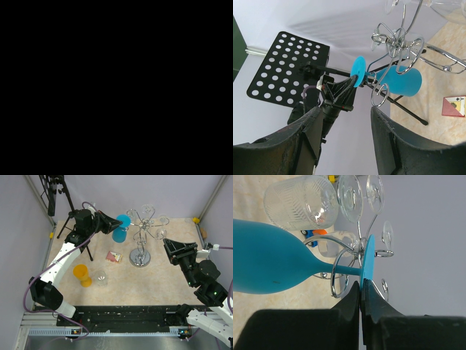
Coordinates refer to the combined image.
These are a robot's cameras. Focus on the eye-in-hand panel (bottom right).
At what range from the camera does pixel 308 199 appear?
19.3cm

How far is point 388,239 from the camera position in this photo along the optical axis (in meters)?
0.350

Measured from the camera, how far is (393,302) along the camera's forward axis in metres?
0.787

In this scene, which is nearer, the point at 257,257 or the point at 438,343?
the point at 438,343

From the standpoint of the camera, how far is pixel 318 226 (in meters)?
0.214

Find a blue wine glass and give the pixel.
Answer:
(253, 258)

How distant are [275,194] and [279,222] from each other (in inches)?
1.52

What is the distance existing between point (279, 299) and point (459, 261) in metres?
0.705

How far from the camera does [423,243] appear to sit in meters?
0.686

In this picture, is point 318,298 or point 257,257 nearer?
point 257,257

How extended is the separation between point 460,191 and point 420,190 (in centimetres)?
15.5

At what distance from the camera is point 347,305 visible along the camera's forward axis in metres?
0.086

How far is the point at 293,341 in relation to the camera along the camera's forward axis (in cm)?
3.1

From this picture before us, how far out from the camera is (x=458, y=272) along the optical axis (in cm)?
63.6

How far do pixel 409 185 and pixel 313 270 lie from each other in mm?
712

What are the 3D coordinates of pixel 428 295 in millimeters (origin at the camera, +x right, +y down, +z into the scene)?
(372, 153, 706)

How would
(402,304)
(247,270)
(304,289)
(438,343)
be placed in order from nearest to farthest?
(438,343), (247,270), (304,289), (402,304)

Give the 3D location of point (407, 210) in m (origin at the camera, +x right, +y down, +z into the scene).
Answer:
(0.265, -0.238, 0.698)
